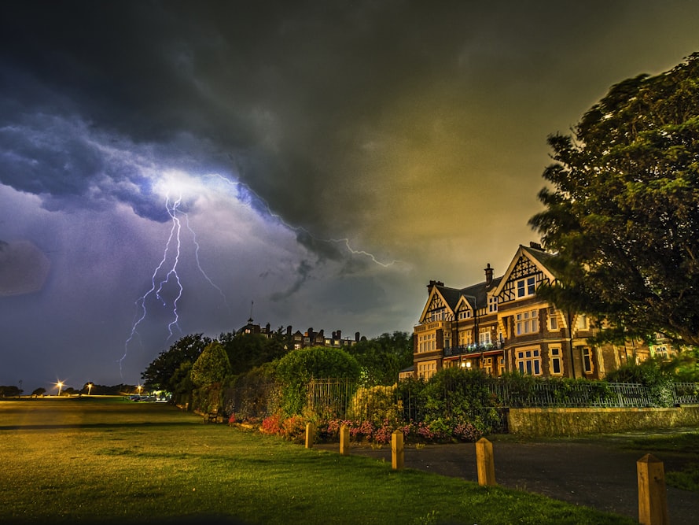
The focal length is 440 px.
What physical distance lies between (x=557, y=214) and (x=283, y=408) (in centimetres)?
1235

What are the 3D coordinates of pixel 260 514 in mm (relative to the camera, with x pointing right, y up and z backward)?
(-1186, -3350, -5813)

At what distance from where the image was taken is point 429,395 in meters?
15.9

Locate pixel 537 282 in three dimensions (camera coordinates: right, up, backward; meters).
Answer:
(15.68, -1.72, -36.88)

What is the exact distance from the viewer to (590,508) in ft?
21.4

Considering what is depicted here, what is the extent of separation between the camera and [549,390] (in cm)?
1909

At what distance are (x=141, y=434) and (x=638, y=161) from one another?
63.1 feet

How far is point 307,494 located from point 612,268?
992 cm

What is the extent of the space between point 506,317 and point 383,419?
1084 inches

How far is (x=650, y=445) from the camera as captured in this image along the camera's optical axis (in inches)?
566

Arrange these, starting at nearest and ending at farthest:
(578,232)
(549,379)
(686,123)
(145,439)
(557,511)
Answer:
(557,511) → (686,123) → (578,232) → (145,439) → (549,379)

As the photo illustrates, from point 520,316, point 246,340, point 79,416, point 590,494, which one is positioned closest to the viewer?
point 590,494

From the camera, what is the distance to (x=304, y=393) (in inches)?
669

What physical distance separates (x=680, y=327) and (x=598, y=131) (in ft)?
19.1

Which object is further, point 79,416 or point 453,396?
point 79,416

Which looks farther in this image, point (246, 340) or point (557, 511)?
point (246, 340)

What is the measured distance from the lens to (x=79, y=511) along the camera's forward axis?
19.4 ft

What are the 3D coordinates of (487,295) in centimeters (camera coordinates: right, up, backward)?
(1332, -320, -4250)

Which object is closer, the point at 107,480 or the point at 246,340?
the point at 107,480

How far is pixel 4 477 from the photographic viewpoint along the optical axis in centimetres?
812

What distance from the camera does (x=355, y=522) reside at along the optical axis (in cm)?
555

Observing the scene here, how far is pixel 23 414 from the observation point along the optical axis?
3088cm

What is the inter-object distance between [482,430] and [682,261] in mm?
8781
